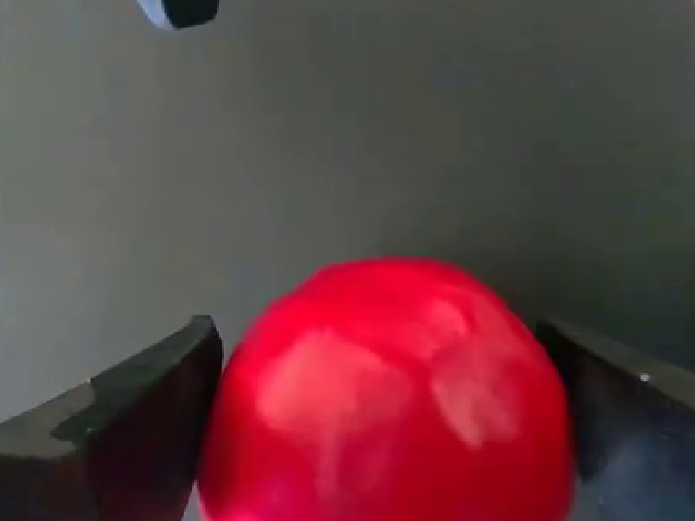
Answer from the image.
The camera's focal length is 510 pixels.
my fingertips and the red tomato at <388, 427>: how far apart? -> roughly 3.7 cm
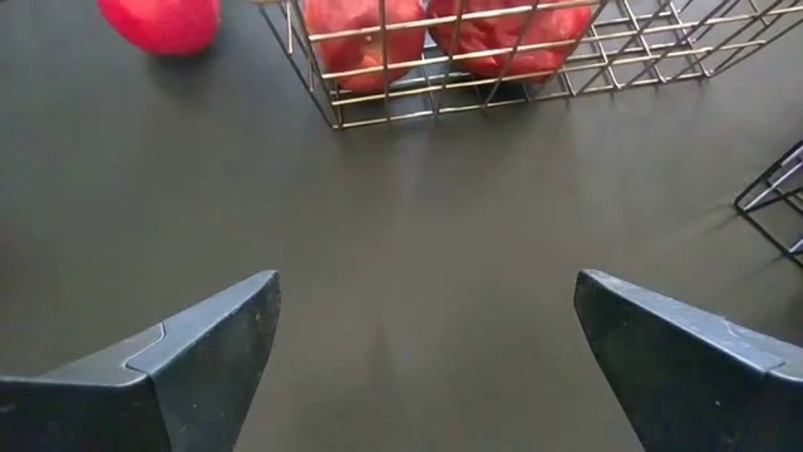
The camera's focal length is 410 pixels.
my fingertips and the tomato at <349, 54>: how far apart? -> roughly 15.4 cm
